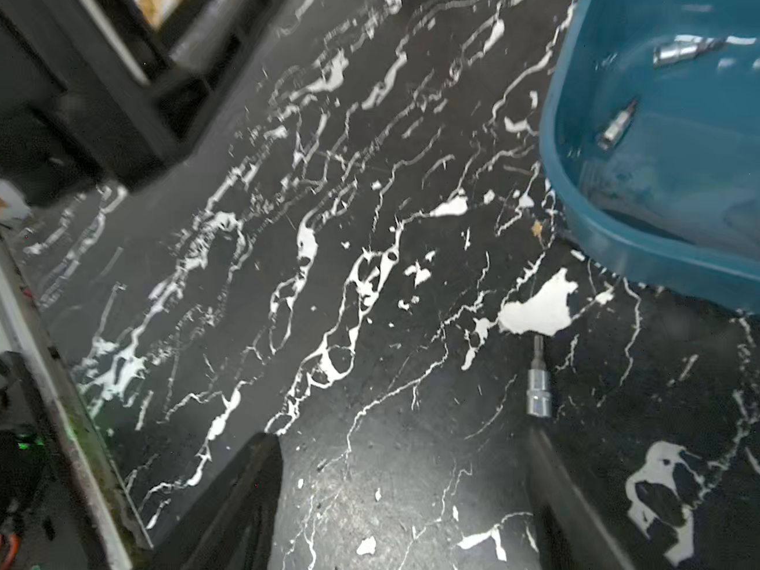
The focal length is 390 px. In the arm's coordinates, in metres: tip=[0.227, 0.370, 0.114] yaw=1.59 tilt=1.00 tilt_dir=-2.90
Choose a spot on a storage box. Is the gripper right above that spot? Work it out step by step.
Storage box: at (552, 133)
Where the gripper would land: (478, 452)
Offset right in the image ≈ 0.050 m
Offset up in the image ≈ 0.104 m
Image right, in the arm's axes = (cos(yaw), sin(yaw)) = (cos(1.59), sin(1.59)) = (-0.019, 1.000)
Image up, in the arm's axes = (-sin(yaw), cos(yaw)) = (-1.000, -0.019)
Move = offset right × image right + offset up × image up = 0.050 × (-0.019, 1.000) + 0.104 × (-1.000, -0.019) = (-0.105, 0.048) m
Target = tip + move = (0.227, 0.370) + (-0.105, 0.048) = (0.122, 0.418) m
Distance to move = √((-0.105)² + 0.048²) = 0.115 m
Lined up (within 0.02 m)? 0.115 ≥ 0.02, so no
